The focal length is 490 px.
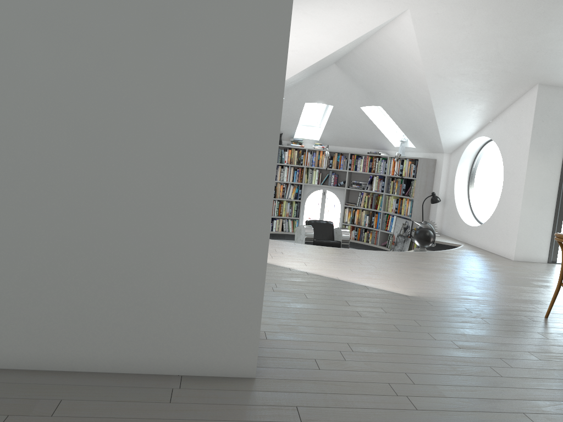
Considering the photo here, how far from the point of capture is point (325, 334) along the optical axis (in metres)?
3.16

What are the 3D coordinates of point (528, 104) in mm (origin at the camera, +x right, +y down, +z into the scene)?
(3445, -1279, 6793)

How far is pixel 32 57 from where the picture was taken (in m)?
2.17

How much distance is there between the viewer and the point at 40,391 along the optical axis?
6.93 feet

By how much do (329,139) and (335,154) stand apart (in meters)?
0.37

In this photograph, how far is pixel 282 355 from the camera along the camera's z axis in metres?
2.75

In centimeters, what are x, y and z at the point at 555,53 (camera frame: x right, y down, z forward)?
(336, -176, 599)

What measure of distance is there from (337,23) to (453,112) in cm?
279

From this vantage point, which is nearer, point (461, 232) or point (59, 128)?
point (59, 128)

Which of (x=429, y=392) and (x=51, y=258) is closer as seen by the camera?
(x=51, y=258)

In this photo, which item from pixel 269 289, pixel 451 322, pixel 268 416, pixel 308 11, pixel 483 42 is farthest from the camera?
pixel 483 42

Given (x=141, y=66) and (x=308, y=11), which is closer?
(x=141, y=66)

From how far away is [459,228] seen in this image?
27.5 ft

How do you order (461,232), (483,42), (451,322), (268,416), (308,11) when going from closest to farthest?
(268,416), (451,322), (308,11), (483,42), (461,232)

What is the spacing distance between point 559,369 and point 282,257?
3.00m

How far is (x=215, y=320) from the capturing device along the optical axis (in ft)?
7.84

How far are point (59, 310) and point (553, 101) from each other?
674 centimetres

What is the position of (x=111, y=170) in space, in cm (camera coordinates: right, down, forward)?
(-79, -12, 226)

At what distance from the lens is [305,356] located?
2.78m

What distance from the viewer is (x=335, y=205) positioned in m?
36.1

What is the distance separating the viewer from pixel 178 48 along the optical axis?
88.5 inches

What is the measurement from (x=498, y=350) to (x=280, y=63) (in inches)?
92.3

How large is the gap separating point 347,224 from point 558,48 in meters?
5.60
